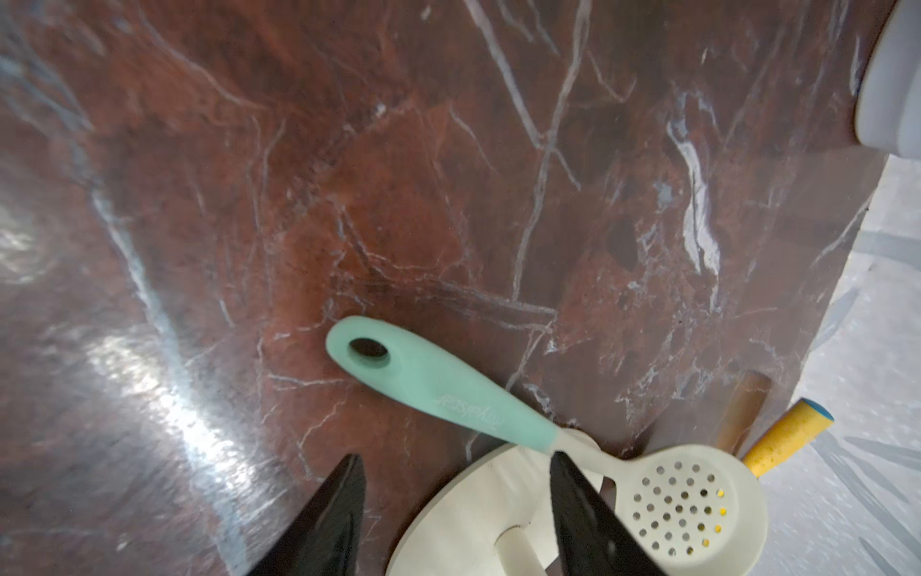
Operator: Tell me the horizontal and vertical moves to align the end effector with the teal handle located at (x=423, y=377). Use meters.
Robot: left: 0.012; up: 0.014
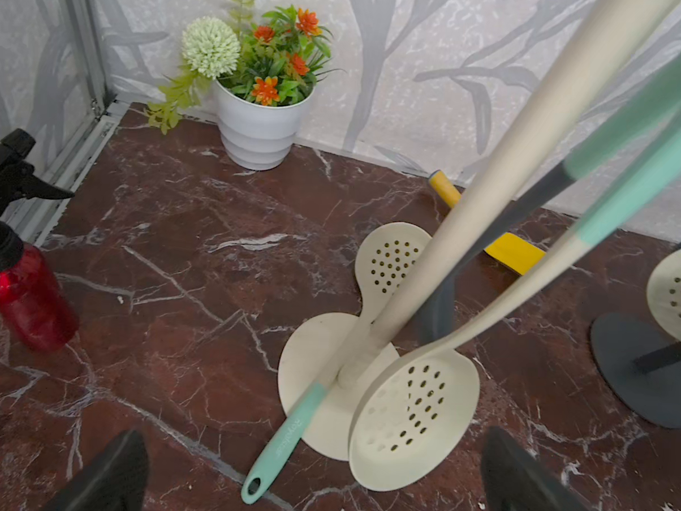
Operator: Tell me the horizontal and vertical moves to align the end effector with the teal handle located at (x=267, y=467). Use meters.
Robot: left: 0.041; down: 0.226
